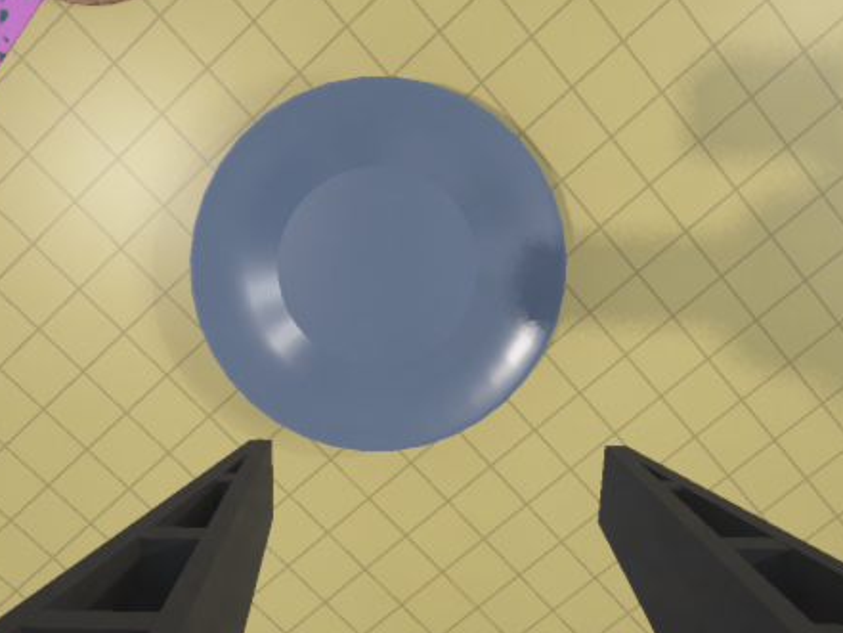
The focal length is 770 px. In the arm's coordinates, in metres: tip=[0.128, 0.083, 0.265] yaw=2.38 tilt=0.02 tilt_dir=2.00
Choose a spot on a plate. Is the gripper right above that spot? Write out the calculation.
Plate: at (377, 264)
Spot straight below the gripper: (390, 278)
Gap right in the picture ≈ -0.006 m
Gap up in the picture ≈ 0.006 m
Picture right, in the arm's axes = (cos(yaw), sin(yaw)) = (cos(2.38), sin(2.38)) = (-0.724, 0.690)
Picture up, in the arm's axes = (-sin(yaw), cos(yaw)) = (-0.690, -0.724)
Move = gap right · picture right + gap up · picture up = -0.006 · (-0.724, 0.690) + 0.006 · (-0.690, -0.724) = (0.000, -0.008) m
Target = tip + move = (0.128, 0.083) + (0.000, -0.008) = (0.128, 0.075) m
Distance to move = √(0.000² + (-0.008)²) = 0.008 m
Lined up (within 0.02 m)? 0.008 < 0.02, so yes
